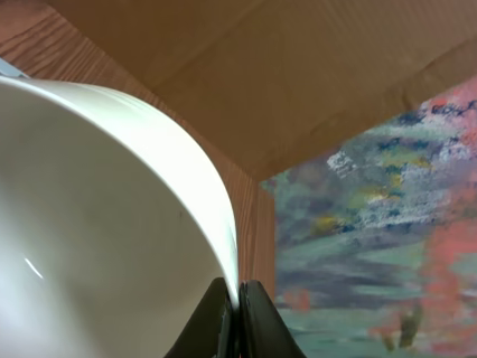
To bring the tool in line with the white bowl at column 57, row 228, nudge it left.
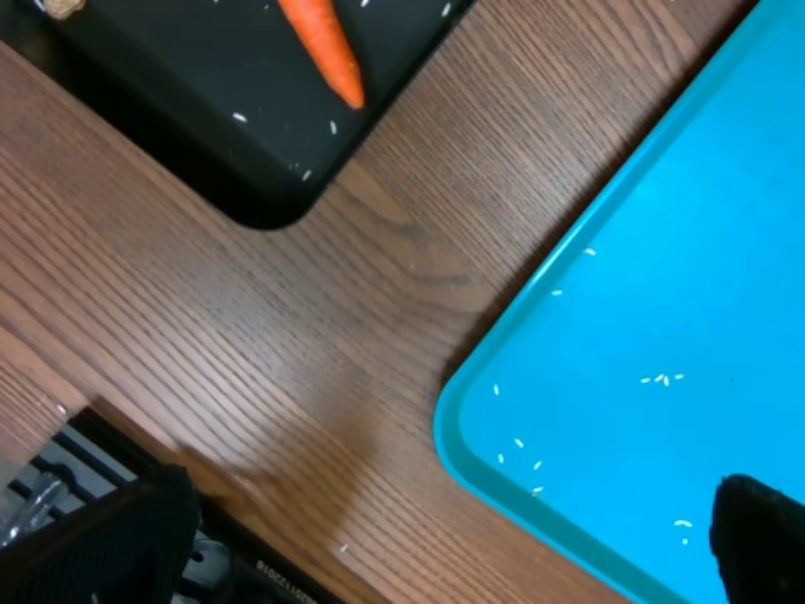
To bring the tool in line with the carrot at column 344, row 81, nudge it left.
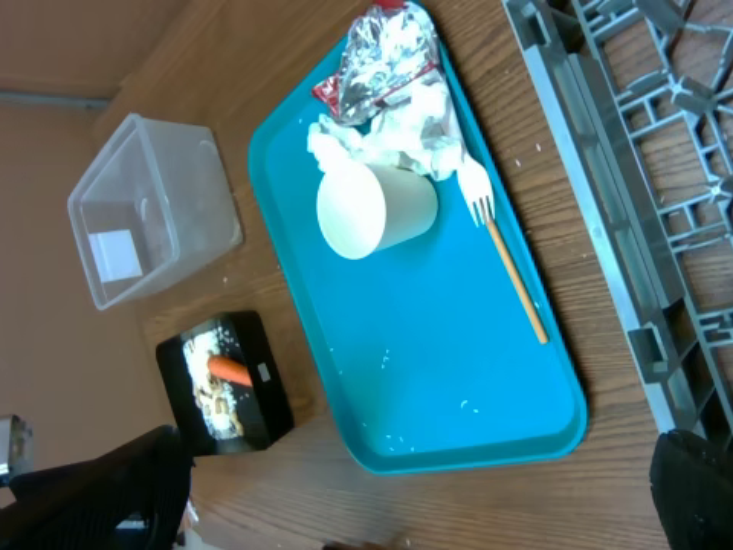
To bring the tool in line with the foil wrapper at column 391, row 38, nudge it left.
